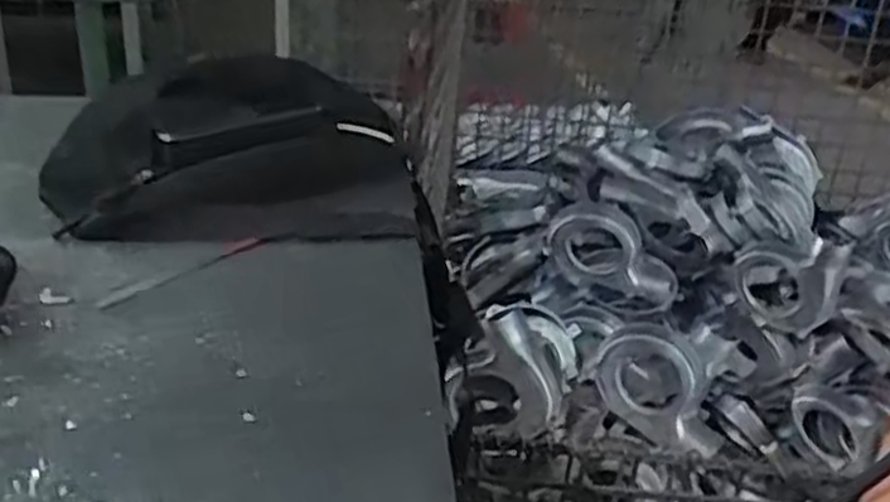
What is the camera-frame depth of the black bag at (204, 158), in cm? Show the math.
Opposite edges: (39, 172), (403, 158)
Actual span across the view ≈ 27.2 cm
Apparent span = sqrt((403 - 39)^2 + (172 - 158)^2) = 364 px
Focal length ≈ 900 px
Depth = focal length * actual span / apparent span = 900 * 27.2 / 364 = 67.3 cm
